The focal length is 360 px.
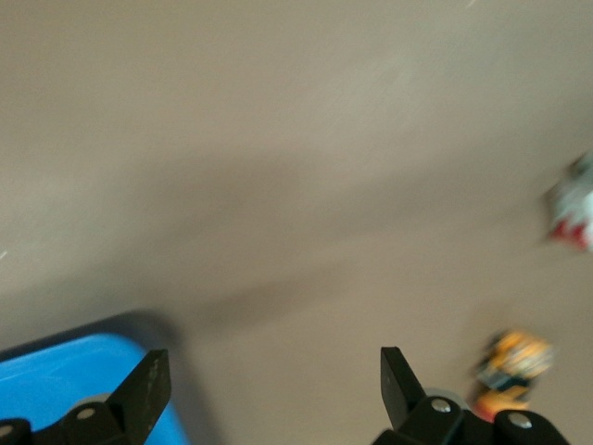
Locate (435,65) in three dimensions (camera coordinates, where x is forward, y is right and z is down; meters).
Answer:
(0.265, 0.101, -0.118)

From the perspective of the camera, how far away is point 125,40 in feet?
0.818

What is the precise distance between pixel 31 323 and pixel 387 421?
1.048 ft

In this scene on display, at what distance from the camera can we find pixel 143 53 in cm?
25.2

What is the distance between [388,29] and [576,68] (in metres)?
0.150

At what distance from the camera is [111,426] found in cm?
9.7

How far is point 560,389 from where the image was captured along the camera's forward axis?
334 millimetres

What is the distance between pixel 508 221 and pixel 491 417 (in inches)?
6.65

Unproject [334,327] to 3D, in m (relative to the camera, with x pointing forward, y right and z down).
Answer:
(0.307, 0.031, 0.089)

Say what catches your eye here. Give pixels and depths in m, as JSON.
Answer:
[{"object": "white breaker", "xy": [574, 209], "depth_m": 0.271}, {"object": "orange button", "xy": [514, 366], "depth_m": 0.294}]

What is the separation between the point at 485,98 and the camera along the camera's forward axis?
27.3cm

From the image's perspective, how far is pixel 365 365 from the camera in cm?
31.6

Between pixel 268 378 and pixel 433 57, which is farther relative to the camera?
pixel 268 378

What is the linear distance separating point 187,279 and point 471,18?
0.293 meters

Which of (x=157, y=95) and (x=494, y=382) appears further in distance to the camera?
(x=494, y=382)

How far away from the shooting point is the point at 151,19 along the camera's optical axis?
248 millimetres

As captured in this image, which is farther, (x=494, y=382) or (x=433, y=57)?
(x=494, y=382)

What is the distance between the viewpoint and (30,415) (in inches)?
11.89
